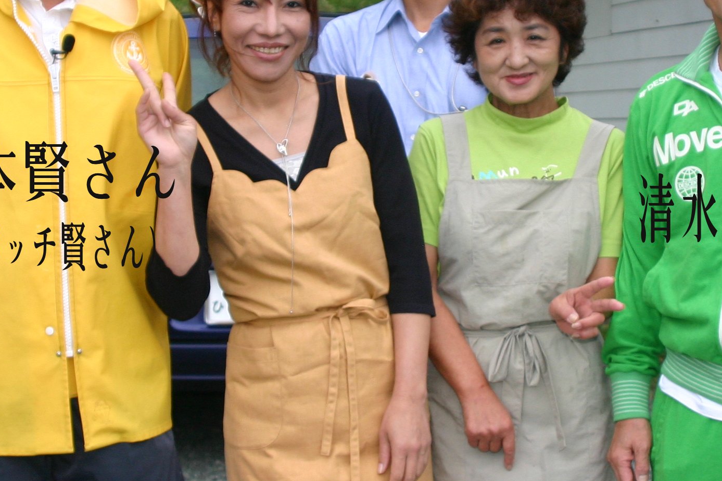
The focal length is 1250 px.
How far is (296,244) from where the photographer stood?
245 cm

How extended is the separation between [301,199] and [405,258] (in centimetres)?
24

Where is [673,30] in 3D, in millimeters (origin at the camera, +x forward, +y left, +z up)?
(7411, -1894, 1268)

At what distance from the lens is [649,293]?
2477mm

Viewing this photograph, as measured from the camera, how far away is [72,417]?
2524 mm

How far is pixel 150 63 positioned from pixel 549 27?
844 millimetres

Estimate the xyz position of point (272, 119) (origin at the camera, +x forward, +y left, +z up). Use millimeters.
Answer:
(2549, 178, 245)

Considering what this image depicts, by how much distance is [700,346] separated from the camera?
2.38 m

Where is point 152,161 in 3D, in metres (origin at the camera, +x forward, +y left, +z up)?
(2.59, 0.42, 0.16)

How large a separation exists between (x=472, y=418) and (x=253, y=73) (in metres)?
0.82

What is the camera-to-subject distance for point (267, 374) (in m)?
2.47

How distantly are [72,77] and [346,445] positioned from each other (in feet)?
2.99

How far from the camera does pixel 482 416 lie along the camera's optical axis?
2539 mm

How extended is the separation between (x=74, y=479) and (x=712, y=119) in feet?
4.82

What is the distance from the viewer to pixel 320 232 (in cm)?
246

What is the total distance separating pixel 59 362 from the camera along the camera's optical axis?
2511mm

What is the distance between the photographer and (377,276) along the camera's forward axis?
2.52 m

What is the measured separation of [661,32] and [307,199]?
5.61 metres
